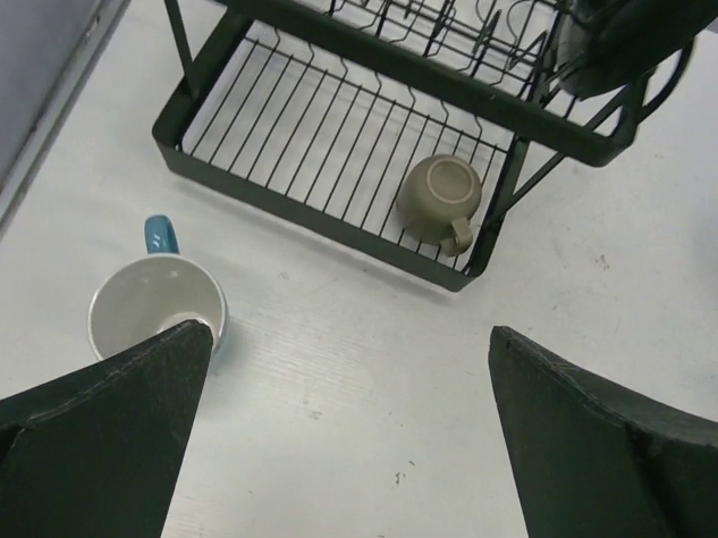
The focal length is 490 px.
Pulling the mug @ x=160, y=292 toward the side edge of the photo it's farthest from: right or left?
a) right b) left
a)
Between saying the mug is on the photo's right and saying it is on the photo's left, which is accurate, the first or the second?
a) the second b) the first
a)
